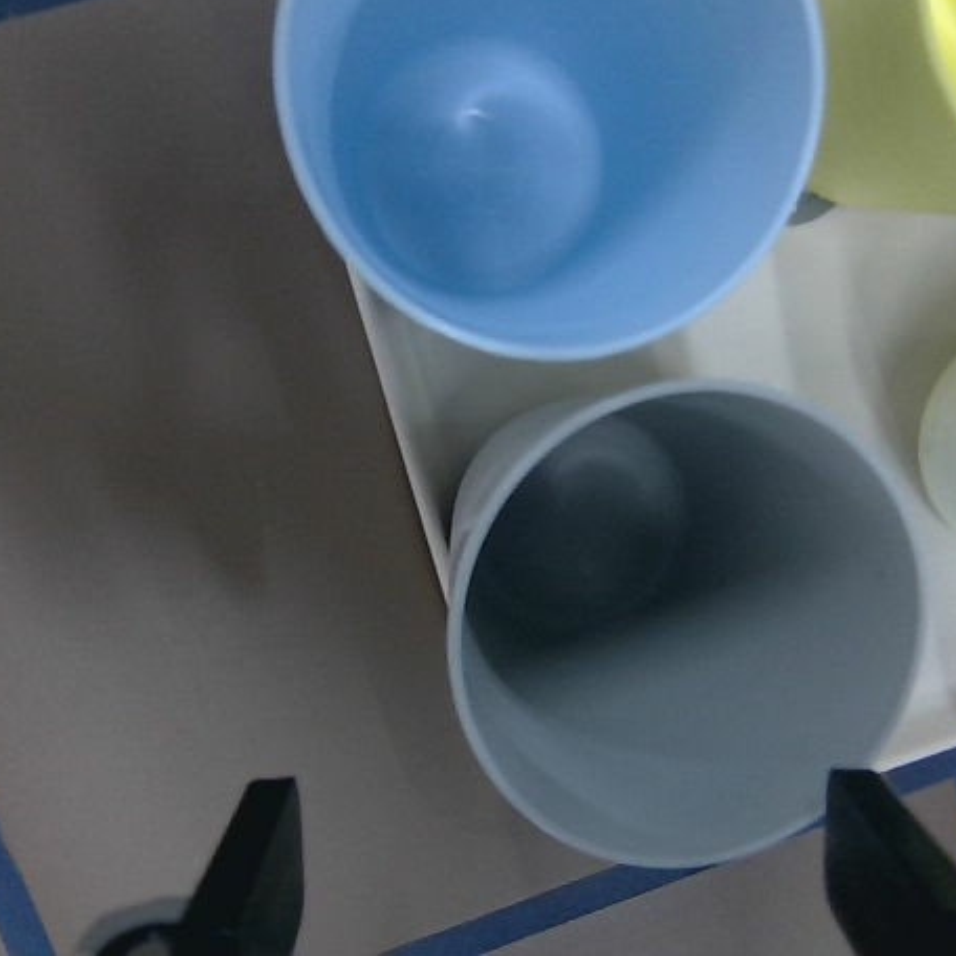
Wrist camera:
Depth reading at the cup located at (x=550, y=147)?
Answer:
20.9 centimetres
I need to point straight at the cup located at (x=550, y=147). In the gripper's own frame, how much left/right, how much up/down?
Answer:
0.1 centimetres right and 11.8 centimetres up
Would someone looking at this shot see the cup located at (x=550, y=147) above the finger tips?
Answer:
yes
